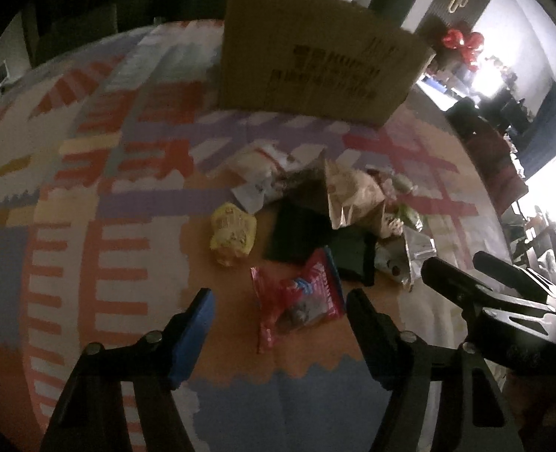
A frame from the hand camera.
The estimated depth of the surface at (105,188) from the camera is 17.1 centimeters.
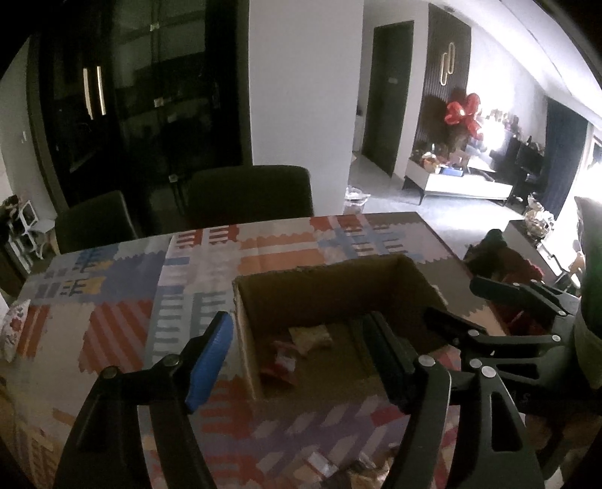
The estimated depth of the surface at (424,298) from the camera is 27.2 centimeters.
